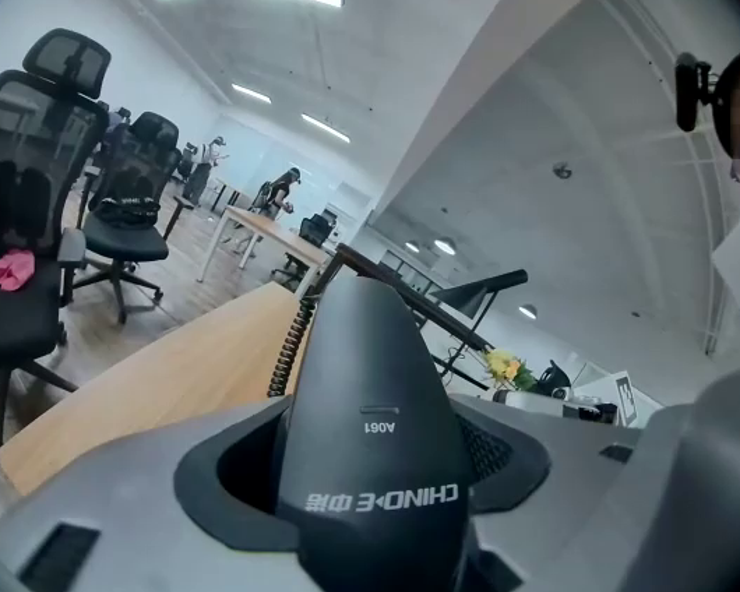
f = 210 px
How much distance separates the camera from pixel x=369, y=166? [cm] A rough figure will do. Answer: around 463 cm
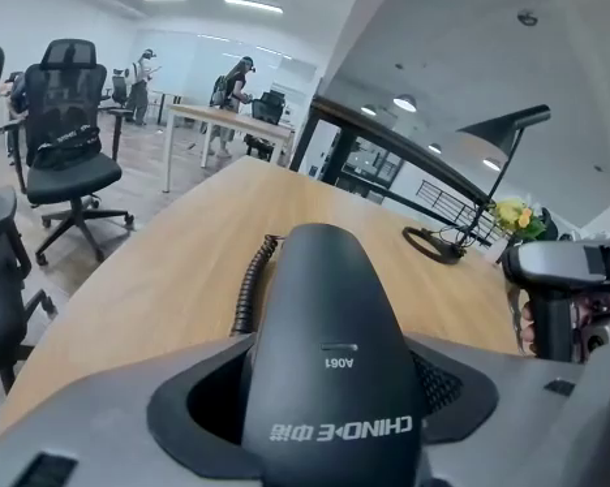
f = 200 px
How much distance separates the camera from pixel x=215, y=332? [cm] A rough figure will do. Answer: around 13 cm
